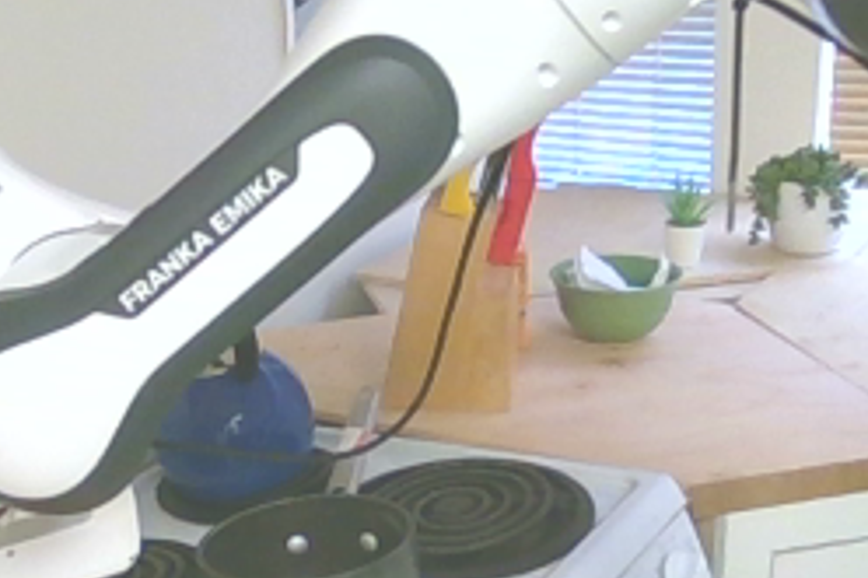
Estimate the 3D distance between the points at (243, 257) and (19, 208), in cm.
15.2
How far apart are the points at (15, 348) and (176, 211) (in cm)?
8.5
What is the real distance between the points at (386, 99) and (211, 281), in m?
0.10
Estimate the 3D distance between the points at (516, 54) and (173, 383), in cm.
18.4
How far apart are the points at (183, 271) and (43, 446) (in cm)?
9.1
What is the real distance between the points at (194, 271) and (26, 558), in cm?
27.1
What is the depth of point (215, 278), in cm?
54.7
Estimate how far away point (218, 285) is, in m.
0.55
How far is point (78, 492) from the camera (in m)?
0.58
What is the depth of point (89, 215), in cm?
65.3
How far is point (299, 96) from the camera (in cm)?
52.5
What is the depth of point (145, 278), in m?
0.55
